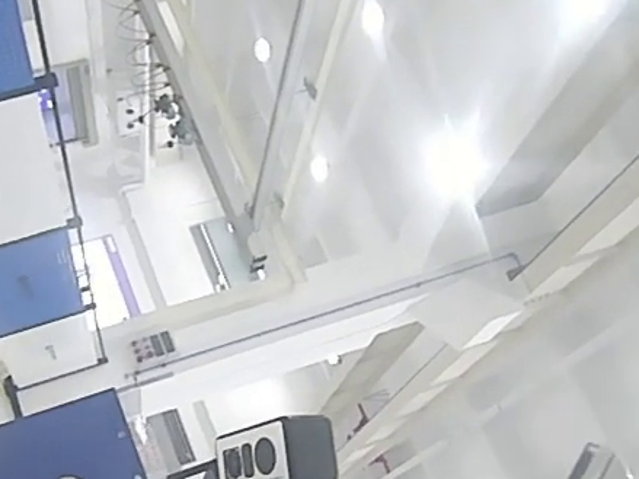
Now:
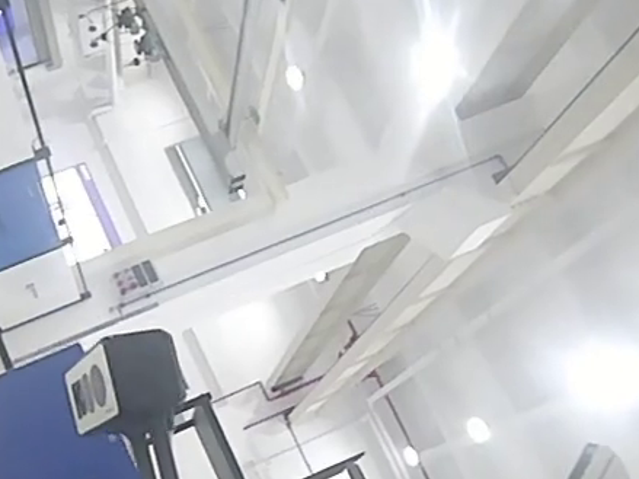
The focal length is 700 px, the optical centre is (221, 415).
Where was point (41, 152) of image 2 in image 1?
[73, 221]
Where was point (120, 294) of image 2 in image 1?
[136, 362]
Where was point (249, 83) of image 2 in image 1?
[276, 171]
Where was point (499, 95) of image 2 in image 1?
[516, 196]
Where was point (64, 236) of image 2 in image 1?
[87, 302]
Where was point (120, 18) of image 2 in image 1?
[157, 103]
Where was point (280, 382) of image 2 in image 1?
hidden
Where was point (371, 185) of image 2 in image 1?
[389, 274]
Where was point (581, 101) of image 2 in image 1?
[595, 207]
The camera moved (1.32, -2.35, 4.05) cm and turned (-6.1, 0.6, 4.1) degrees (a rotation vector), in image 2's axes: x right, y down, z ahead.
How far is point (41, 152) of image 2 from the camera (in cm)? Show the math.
Match in image 1: (73, 221)
Lens distortion: small
Corrected for the turn = (73, 221) rotated by (6.1, -0.6, -4.1) degrees = (43, 149)
Shift in y = 149 − 152 = -3 px, too small to triangulate
Depth ≈ 435.8 cm
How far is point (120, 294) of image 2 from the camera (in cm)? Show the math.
Match in image 1: (136, 362)
Lens distortion: small
Corrected for the turn = (136, 362) rotated by (6.1, -0.6, -4.1) degrees = (121, 293)
Shift in x = 121 − 120 = 1 px, too small to triangulate
Depth ≈ 603.9 cm
